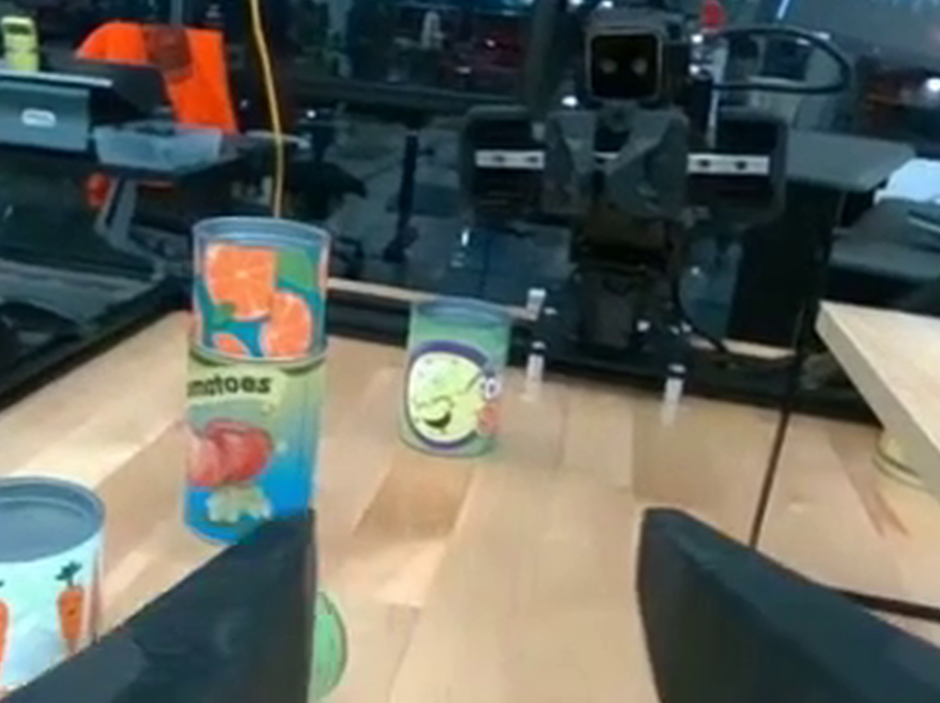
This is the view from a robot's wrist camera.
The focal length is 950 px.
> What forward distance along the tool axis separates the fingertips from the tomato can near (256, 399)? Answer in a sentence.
The gripper's remaining advance to be level with the tomato can near (256, 399) is 31.9 centimeters.
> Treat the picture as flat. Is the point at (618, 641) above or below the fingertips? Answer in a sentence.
In the picture, the point at (618, 641) is below the fingertips.
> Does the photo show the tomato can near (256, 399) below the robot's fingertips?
No.
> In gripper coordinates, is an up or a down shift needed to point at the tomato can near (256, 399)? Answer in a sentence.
For pointing at the tomato can near (256, 399), the required vertical shift in gripper coordinates is down.
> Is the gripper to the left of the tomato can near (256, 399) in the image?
No.
